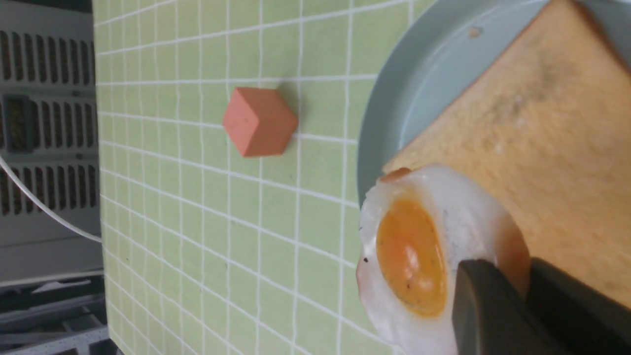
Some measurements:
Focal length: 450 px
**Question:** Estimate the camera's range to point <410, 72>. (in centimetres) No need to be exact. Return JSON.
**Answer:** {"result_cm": 25}

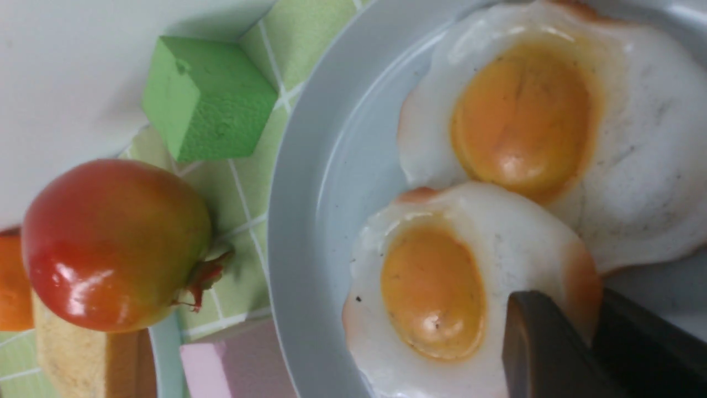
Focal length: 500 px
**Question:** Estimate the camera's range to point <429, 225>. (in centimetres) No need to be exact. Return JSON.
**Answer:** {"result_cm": 14}

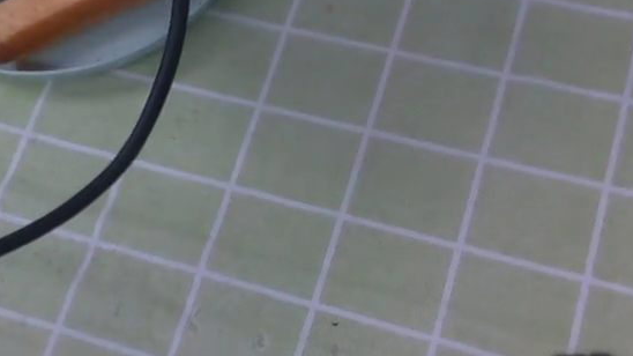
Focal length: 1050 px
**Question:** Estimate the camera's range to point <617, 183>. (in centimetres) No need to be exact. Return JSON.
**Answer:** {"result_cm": 43}

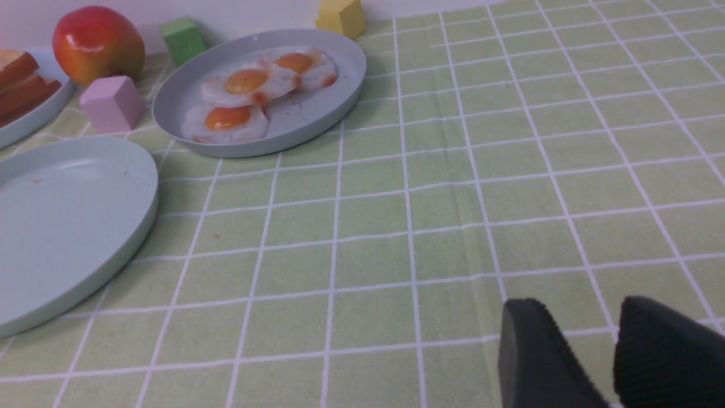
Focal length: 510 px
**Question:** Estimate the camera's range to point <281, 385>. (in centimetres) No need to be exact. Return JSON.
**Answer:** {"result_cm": 26}

